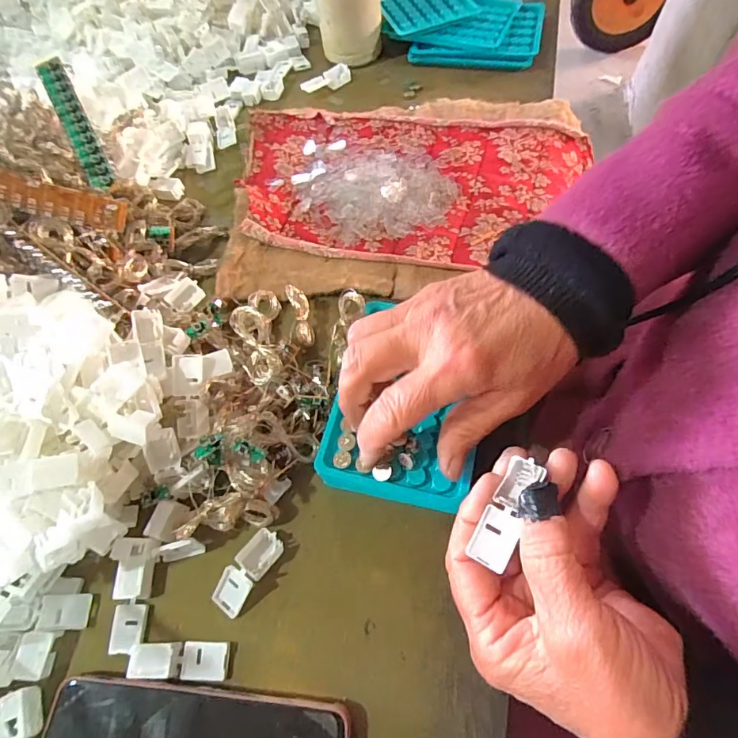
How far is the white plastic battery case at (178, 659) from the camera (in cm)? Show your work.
Endpoints: (129, 658), (229, 663)
True span ≈ 5.8 cm
Apparent span = √((229 - 129)² + (663 - 658)²) = 100 px
Focal length ≈ 460 px
Distance from the camera = focal length · true span / apparent span = 460 · 5.8 / 100 = 26.7 cm
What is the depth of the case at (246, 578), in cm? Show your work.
Endpoints: (274, 532), (219, 609)
True span ≈ 5.9 cm
Apparent span = √((274 - 219)² + (609 - 532)²) = 95 px
Distance from the camera = focal length · true span / apparent span = 460 · 5.9 / 95 = 28.6 cm
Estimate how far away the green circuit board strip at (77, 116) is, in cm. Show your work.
Endpoints: (46, 60), (106, 190)
True span ≈ 11.6 cm
Apparent span = √((106 - 46)² + (190 - 60)²) = 143 px
Distance from the camera = focal length · true span / apparent span = 460 · 11.6 / 143 = 37.3 cm
